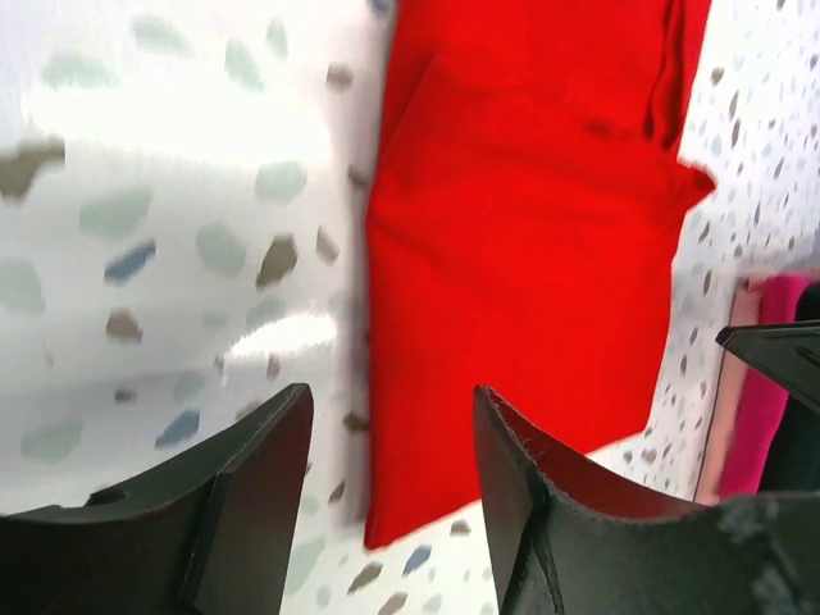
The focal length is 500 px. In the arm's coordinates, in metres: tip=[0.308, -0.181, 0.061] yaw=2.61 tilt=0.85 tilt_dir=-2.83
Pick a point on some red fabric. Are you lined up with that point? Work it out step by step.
Red fabric: at (531, 199)
Going straight down, the gripper lands at: (308, 347)
Error right in the image ≈ 0.112 m
Error up in the image ≈ 0.054 m
Image right, in the arm's axes = (cos(yaw), sin(yaw)) = (cos(2.61), sin(2.61)) = (-0.862, 0.507)
Image up, in the arm's axes = (-sin(yaw), cos(yaw)) = (-0.507, -0.862)
Move = error right * image right + error up * image up = 0.112 * (-0.862, 0.507) + 0.054 * (-0.507, -0.862) = (-0.124, 0.010) m
New position = tip + move = (0.308, -0.181) + (-0.124, 0.010) = (0.184, -0.171) m
Distance to move = sqrt((-0.124)^2 + 0.010^2) = 0.124 m
Lined up (within 0.02 m)? 0.124 >= 0.02, so no
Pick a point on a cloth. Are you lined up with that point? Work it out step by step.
Cloth: at (761, 406)
Going straight down, the gripper lands at: (308, 347)
Error right in the image ≈ 0.422 m
Error up in the image ≈ -0.129 m
Image right, in the arm's axes = (cos(yaw), sin(yaw)) = (cos(2.61), sin(2.61)) = (-0.862, 0.507)
Image up, in the arm's axes = (-sin(yaw), cos(yaw)) = (-0.507, -0.862)
Move = error right * image right + error up * image up = 0.422 * (-0.862, 0.507) + (-0.129) * (-0.507, -0.862) = (-0.298, 0.325) m
New position = tip + move = (0.308, -0.181) + (-0.298, 0.325) = (0.010, 0.144) m
Distance to move = sqrt((-0.298)^2 + 0.325^2) = 0.441 m
Lined up (within 0.02 m)? 0.441 >= 0.02, so no
